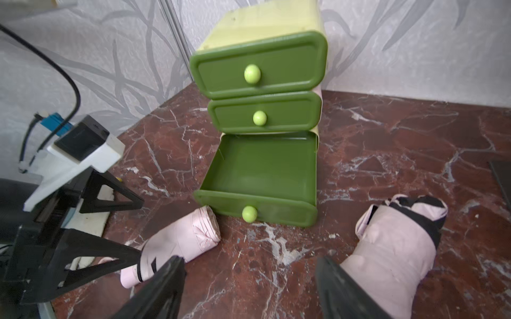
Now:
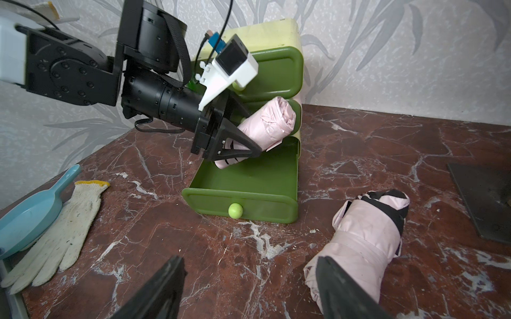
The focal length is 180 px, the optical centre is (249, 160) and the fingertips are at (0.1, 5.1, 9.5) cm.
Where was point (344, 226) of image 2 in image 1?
[370, 237]
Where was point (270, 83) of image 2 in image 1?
[287, 73]
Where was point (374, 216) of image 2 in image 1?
[407, 227]
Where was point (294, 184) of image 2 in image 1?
[312, 187]
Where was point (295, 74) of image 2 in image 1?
[316, 63]
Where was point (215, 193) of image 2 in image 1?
[227, 196]
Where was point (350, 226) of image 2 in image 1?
[378, 238]
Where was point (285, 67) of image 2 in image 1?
[305, 55]
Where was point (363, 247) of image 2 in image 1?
[394, 263]
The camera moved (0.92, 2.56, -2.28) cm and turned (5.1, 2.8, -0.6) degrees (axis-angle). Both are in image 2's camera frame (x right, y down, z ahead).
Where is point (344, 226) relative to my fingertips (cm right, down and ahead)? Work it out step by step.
In image 1: (370, 237)
Lens distortion: small
Without the rotation = (370, 237) rotated by (-5.1, -2.8, 0.6) degrees = (362, 255)
Shift in y = 255 - 226 = 29 px
Pixels from centre = 255 - 160 = 95 px
Depth = (focal length · move down - pixels from centre · move ahead) / shift = (180 · 2.56 - 95 · (-2.28)) / 29 = (460.8 - (-216.6)) / 29 = 677.4 / 29 = 23.4 cm
Right of the camera ≈ 12.4 cm
Down from the camera ≈ 8.0 cm
From the fingertips = (right, down, depth) - fingertips = (12.4, 8.0, 23.4) - (0.1, 5.1, 9.5) = (12.3, 2.9, 13.9) cm
Between the fingers? no
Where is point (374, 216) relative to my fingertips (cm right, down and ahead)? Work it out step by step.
In image 1: (407, 227)
Lens distortion: small
Without the rotation = (407, 227) rotated by (-5.1, -2.8, 0.6) degrees = (397, 244)
Shift in y = 244 - 216 = 28 px
Pixels from centre = 244 - 160 = 84 px
Depth = (focal length · move down - pixels from centre · move ahead) / shift = (180 · 2.56 - 84 · (-2.28)) / 28 = (460.8 - (-191.52)) / 28 = 652.32 / 28 = 23.3 cm
Right of the camera ≈ 16.3 cm
Down from the camera ≈ 6.7 cm
From the fingertips = (right, down, depth) - fingertips = (16.3, 6.7, 23.3) - (0.1, 5.1, 9.5) = (16.2, 1.6, 13.8) cm
Between the fingers? no
